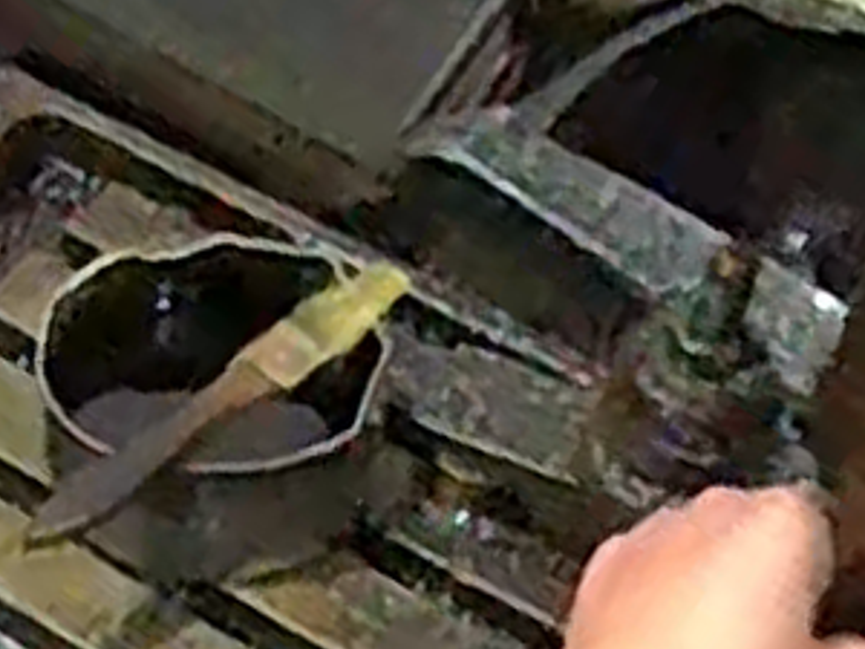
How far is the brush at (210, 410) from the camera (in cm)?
56.8
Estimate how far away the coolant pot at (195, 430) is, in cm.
59.5
